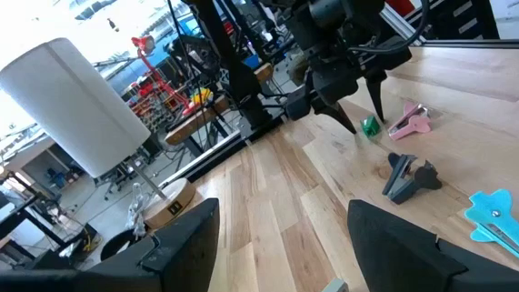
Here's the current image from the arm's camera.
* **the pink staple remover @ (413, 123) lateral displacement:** 18.7 centimetres to the right
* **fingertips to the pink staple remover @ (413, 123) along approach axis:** 28.1 centimetres
